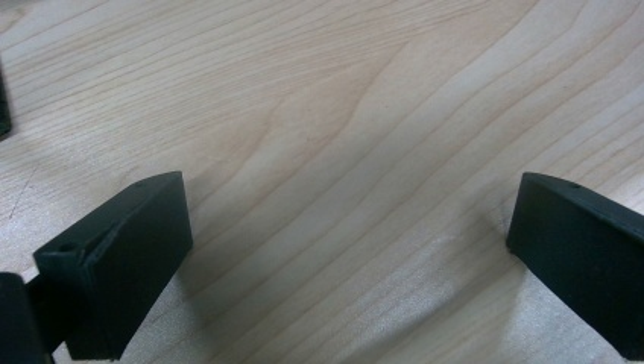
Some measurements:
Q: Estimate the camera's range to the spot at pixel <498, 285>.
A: 4.3 inches
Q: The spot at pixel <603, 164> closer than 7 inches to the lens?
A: yes
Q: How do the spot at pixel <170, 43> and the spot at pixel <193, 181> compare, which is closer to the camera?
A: the spot at pixel <193, 181>
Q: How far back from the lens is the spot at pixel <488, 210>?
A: 4.8 inches
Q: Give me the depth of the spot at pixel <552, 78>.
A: 5.9 inches
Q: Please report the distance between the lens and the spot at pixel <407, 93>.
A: 5.7 inches
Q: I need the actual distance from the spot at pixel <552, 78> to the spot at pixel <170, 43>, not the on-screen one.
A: 6.9 inches
